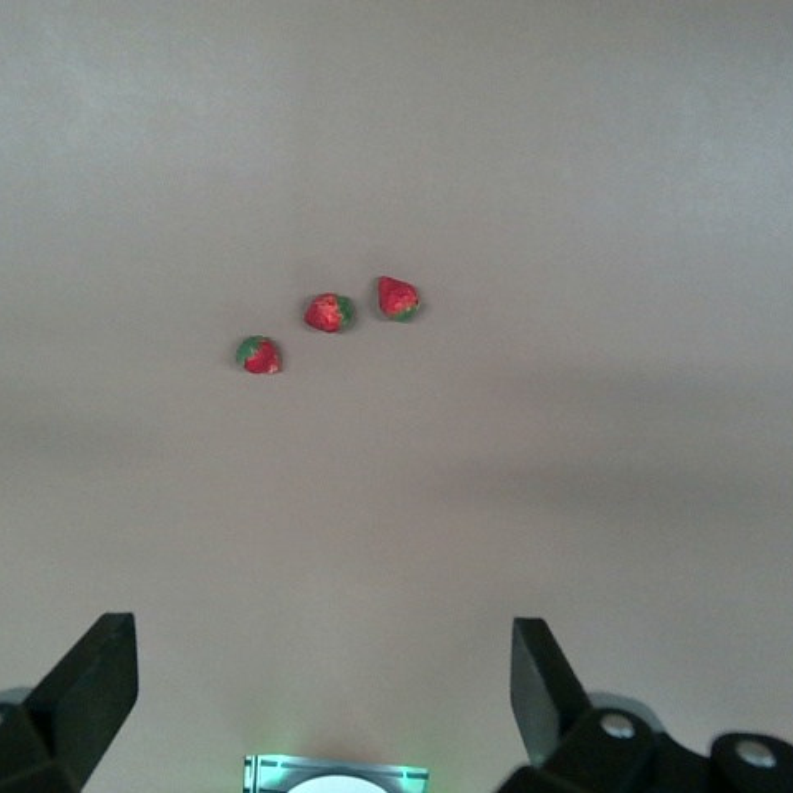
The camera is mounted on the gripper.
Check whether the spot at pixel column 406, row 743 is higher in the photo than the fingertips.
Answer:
No.
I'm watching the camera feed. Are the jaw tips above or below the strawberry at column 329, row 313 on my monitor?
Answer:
In the frame, the jaw tips are below the strawberry at column 329, row 313.
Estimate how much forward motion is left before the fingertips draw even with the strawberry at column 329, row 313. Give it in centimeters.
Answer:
Moving straight along its axis, the tool tip reaches the level of the strawberry at column 329, row 313 after 36.0 cm.
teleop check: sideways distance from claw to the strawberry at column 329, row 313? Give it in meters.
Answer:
Taken left-right from the claw, the strawberry at column 329, row 313 is located 0.020 m left.
